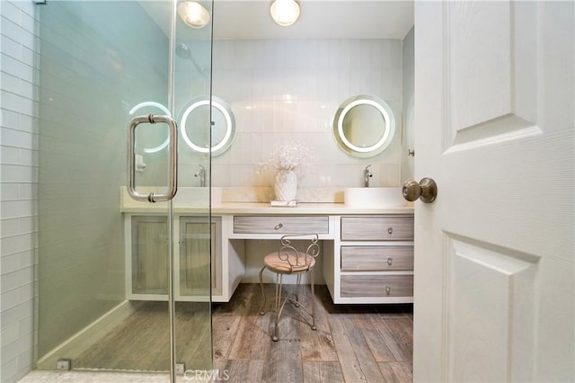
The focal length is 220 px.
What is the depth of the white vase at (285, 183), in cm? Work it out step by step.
Opposite edges: (285, 169), (285, 202)
Actual size ≈ 27.4 cm
Size in the image = 202 - 169 = 33 px
Depth = focal length · actual size / size in the image = 220 · 27.4 / 33 = 182.7 cm
